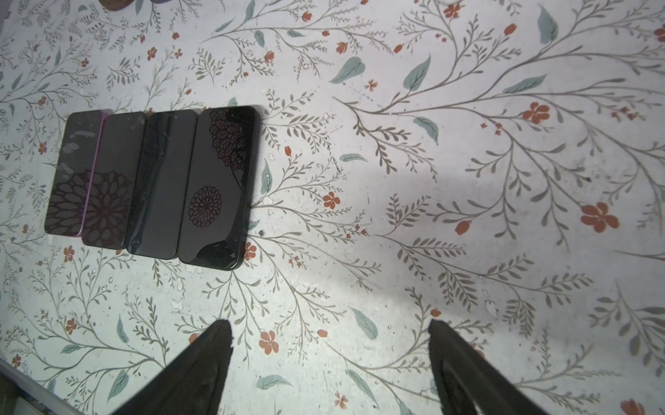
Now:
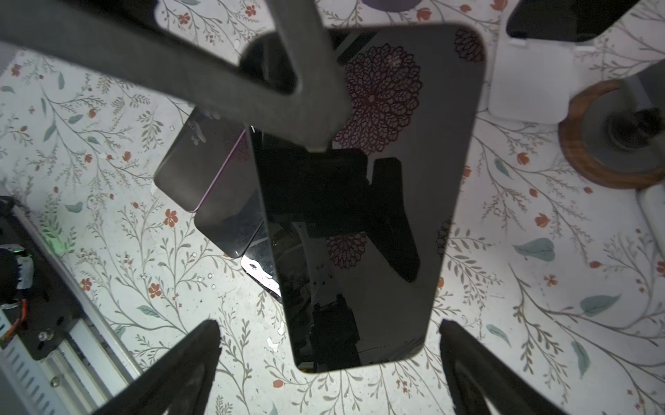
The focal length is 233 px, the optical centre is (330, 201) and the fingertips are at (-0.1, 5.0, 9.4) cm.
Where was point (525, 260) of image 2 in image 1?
[345, 85]
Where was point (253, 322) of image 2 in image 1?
[155, 296]
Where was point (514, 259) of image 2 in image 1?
[335, 91]
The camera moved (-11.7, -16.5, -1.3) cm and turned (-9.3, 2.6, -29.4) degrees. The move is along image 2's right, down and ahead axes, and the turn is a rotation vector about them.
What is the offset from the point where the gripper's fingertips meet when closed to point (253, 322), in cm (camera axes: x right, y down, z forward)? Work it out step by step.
Same point in image 1: (155, 296)
Lens distortion: small
With the camera's turn undone = (155, 296) rotated by (9.3, -2.6, 29.4) degrees = (127, 158)
Parallax in y = 158 - 322 = -164 px
Pixels from centre = 158 - 201 = -43 px
Depth = (focal length × move down - pixels from centre × move ahead) / parallax = (233 × (-16.5) - (-43) × (-1.3)) / (-164) = (-3844.5 - 55.9) / (-164) = -3900.4 / (-164) = 23.8 cm
Right of the camera ≈ -7.9 cm
Down from the camera ≈ 11.6 cm
From the fingertips = (right, down, depth) - fingertips = (-7.9, 11.6, 23.8) - (-0.1, 5.0, 9.4) = (-7.8, 6.6, 14.4) cm
Would closing now pinch that exact spot? no
